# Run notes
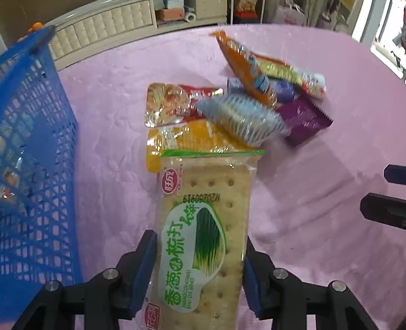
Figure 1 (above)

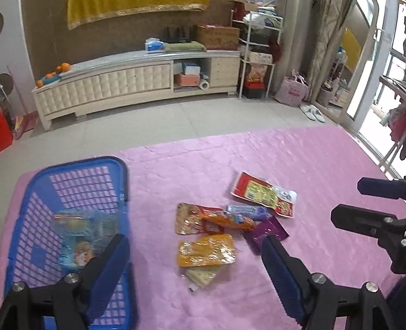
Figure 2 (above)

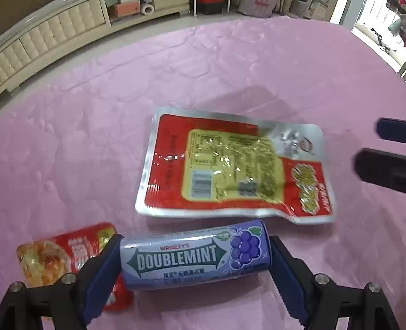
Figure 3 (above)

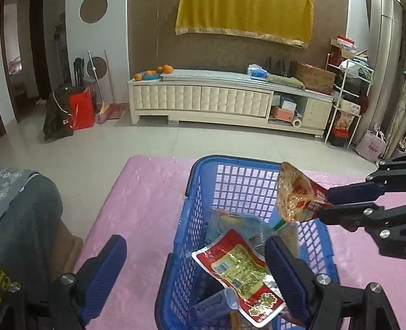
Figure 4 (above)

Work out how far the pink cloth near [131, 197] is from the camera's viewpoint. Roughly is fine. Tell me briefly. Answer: The pink cloth near [131, 197] sits 363 millimetres from the camera.
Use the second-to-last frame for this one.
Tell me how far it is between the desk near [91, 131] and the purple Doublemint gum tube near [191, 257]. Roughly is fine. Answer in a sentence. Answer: Measured in 3D, the distance from the desk near [91, 131] to the purple Doublemint gum tube near [191, 257] is 127 millimetres.
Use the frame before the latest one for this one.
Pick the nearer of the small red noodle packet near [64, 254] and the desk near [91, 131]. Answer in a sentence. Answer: In the comparison between the small red noodle packet near [64, 254] and the desk near [91, 131], the closer to the camera is the small red noodle packet.
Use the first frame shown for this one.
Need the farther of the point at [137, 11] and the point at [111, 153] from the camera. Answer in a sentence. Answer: Of the point at [137, 11] and the point at [111, 153], the one farther from the camera is the point at [137, 11].
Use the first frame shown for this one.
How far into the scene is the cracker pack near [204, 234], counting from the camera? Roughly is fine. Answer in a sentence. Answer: The cracker pack near [204, 234] lies at roughly 88 millimetres from the camera.
